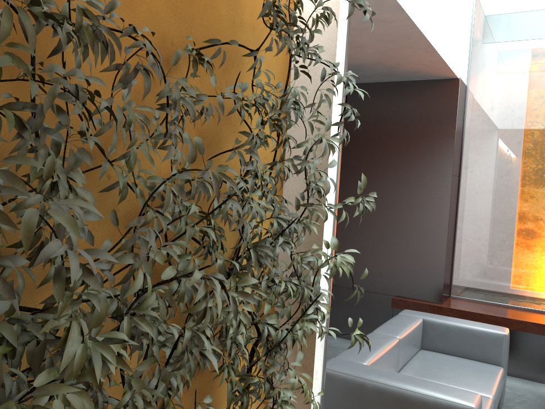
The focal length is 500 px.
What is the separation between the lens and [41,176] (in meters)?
1.17

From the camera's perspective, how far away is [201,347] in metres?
1.34

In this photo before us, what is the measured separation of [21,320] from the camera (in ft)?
3.73

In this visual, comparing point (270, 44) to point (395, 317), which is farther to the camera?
point (395, 317)

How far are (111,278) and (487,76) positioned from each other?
532cm

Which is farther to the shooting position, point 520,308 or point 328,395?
point 520,308

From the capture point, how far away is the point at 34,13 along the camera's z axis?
102 centimetres

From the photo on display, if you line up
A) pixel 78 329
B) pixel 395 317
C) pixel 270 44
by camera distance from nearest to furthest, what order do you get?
pixel 78 329, pixel 270 44, pixel 395 317

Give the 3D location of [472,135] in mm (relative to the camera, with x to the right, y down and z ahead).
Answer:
(2252, -781, 5596)

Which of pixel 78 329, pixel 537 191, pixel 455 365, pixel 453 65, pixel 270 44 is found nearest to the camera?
pixel 78 329

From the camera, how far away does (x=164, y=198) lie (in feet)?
4.94

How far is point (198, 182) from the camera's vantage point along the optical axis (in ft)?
3.96

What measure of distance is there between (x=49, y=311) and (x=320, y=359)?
1748 mm

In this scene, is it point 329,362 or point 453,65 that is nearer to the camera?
point 329,362

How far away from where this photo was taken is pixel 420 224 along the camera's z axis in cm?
541

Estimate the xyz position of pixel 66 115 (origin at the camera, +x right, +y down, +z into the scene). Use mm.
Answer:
(-465, -201, 1122)

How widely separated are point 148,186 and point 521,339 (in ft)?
15.3

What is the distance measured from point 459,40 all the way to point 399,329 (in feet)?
10.1

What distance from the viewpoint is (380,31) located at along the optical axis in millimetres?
3884

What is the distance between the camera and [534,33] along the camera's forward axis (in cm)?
530

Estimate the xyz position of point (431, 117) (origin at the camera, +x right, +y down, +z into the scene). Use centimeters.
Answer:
(171, -93, 535)

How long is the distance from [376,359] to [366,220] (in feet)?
8.54

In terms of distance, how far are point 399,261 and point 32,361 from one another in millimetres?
4922
